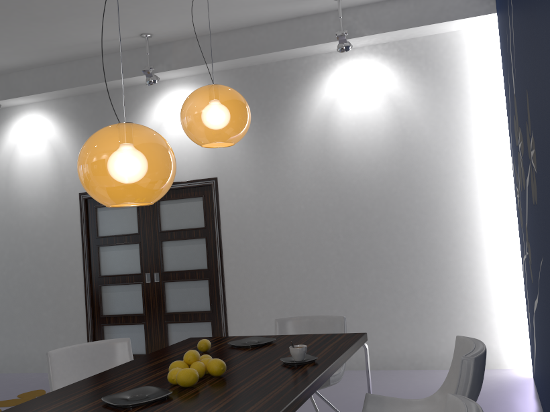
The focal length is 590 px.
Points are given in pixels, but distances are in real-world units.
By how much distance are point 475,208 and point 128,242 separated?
12.4 ft

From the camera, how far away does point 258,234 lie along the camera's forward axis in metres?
6.23

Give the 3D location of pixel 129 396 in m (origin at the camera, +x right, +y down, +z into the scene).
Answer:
(-0.56, 0.74, 2.35)

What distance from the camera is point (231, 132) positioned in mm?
2941

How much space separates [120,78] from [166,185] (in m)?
4.65

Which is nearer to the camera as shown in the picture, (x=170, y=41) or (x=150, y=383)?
(x=150, y=383)

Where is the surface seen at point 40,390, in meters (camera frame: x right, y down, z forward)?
(-2.37, 1.88, 6.16)

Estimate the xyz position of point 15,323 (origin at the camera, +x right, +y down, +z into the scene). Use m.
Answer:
(-3.10, 1.40, 7.27)

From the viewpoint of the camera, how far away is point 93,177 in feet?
6.95

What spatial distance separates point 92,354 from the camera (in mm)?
3747

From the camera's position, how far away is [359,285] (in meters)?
5.85

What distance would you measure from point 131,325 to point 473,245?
150 inches

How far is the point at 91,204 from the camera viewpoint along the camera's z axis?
22.8 feet

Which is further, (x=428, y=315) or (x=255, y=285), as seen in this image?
(x=255, y=285)

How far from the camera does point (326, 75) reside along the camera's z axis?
6021mm

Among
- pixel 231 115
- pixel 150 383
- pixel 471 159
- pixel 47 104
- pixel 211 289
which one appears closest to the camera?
pixel 150 383

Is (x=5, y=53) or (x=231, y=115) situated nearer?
(x=231, y=115)

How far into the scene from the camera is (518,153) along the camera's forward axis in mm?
4024

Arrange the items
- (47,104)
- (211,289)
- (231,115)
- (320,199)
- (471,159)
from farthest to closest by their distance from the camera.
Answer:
(47,104)
(211,289)
(320,199)
(471,159)
(231,115)

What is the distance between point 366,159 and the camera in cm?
586

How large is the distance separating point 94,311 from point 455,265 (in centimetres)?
405

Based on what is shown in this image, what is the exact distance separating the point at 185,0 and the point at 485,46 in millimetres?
2793

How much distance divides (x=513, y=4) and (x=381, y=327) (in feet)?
11.3
